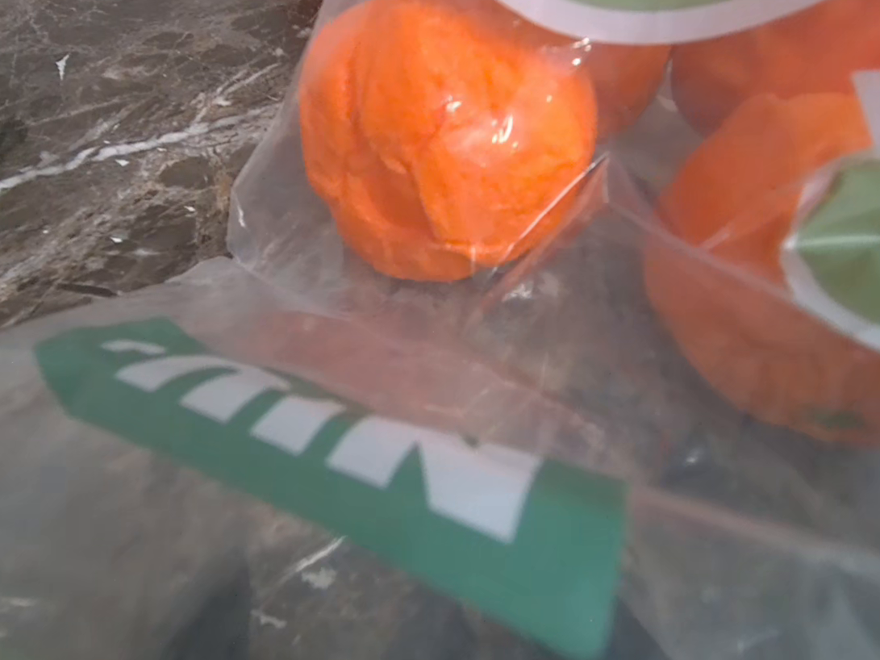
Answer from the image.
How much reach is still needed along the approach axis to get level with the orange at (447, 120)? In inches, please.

1.9 inches more.

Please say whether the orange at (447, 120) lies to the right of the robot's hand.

Yes.

